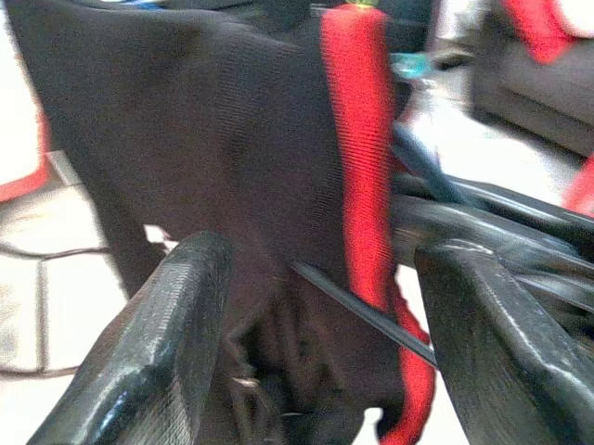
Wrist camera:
Let me know the depth of pixel (x=223, y=252).
~3.4 inches
What's the camera's distance to pixel (x=219, y=269)?
~3.3 inches
From the camera's point of view, is pixel (x=11, y=173) or pixel (x=182, y=409) farther away?
pixel (x=11, y=173)
distance camera pixel (x=189, y=251)
~3.1 inches
